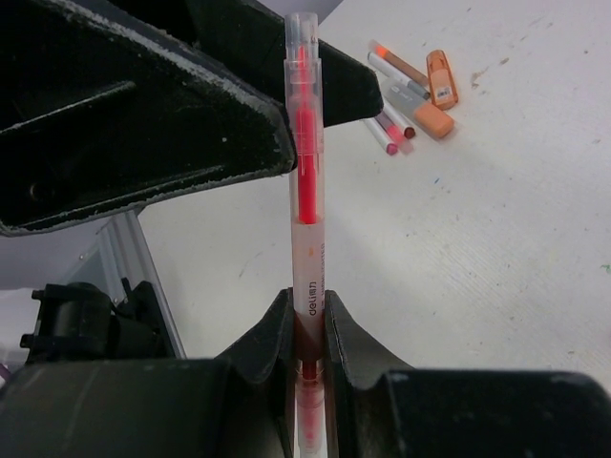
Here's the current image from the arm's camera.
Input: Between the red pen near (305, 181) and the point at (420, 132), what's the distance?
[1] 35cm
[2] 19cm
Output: [1]
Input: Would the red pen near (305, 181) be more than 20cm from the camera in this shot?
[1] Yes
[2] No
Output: [2]
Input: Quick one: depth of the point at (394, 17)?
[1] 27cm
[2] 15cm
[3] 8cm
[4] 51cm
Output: [4]
